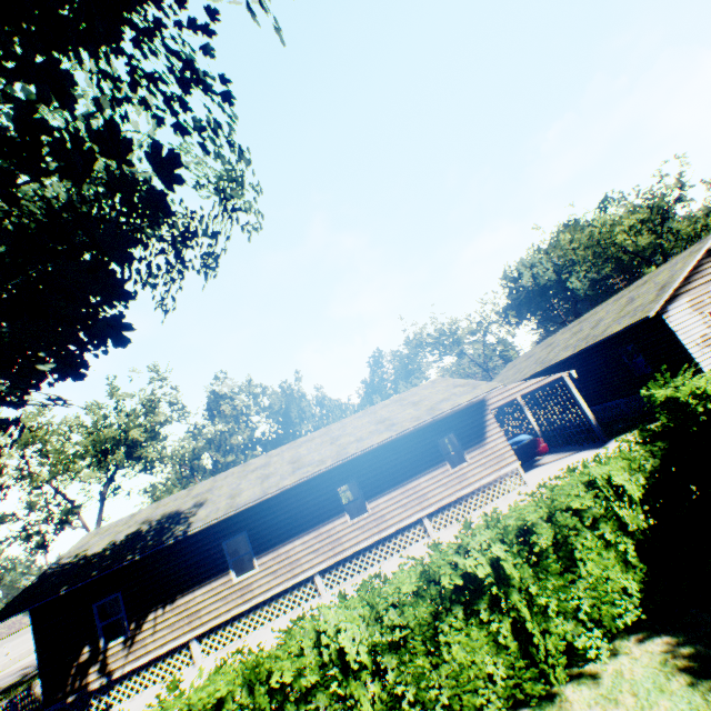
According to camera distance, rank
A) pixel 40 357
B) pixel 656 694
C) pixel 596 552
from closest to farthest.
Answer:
pixel 656 694
pixel 596 552
pixel 40 357

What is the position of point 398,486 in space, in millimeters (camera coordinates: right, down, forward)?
(1884, 5749, 15656)

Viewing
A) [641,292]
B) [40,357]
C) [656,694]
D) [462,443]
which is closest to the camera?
[656,694]

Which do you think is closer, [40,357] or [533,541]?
[533,541]

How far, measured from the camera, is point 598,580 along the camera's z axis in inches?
209

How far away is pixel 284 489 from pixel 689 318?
64.7ft

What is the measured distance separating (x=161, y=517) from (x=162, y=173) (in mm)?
15510

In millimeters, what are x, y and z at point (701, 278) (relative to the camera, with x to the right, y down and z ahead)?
(16792, -3746, 17250)

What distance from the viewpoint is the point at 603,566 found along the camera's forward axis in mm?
5555

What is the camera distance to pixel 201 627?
1352 centimetres

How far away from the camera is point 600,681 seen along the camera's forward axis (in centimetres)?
496

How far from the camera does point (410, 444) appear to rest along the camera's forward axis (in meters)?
16.3

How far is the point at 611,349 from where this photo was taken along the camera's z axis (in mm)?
19516

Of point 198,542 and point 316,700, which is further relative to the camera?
point 198,542

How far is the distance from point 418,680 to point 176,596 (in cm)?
1278

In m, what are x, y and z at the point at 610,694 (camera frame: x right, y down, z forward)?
(3.38, 4.50, 4.71)

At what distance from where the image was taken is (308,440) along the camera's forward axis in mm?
19797

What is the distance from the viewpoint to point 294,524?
14875 mm

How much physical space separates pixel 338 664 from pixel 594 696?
3485 mm

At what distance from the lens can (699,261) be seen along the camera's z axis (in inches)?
692

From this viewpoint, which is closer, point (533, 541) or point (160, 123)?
point (160, 123)

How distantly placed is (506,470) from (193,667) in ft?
47.8

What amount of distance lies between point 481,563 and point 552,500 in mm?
1551
